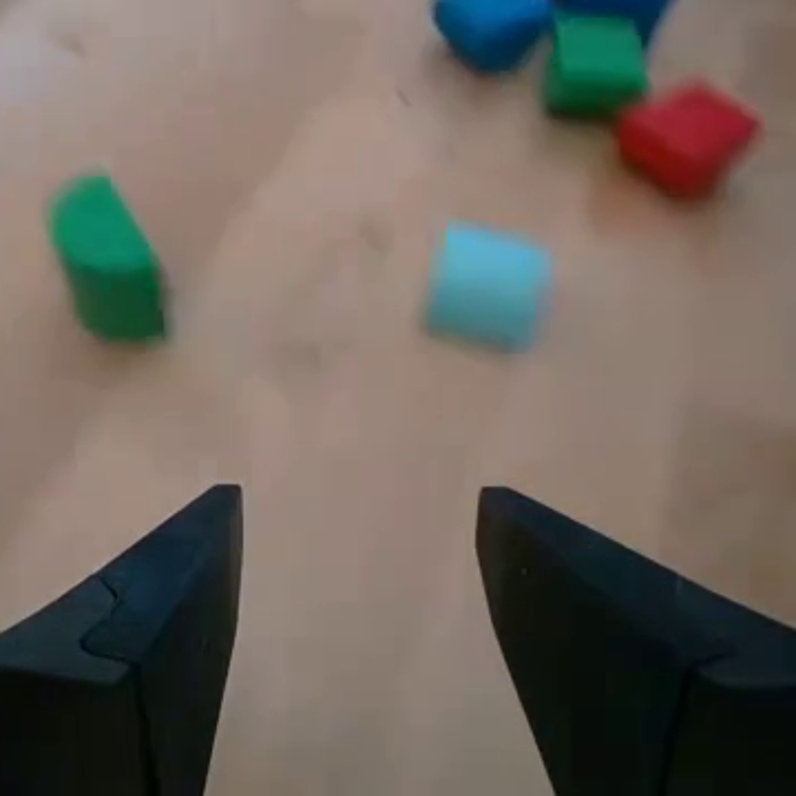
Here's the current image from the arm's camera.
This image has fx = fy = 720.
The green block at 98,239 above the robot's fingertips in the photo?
yep

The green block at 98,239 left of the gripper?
yep

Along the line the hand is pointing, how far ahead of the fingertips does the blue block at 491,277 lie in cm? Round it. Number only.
10

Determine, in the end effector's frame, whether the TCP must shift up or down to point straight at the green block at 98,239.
up

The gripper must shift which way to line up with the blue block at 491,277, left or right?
right

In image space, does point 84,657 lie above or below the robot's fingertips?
below

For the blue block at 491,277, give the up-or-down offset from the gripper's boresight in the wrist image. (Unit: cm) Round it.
2 up

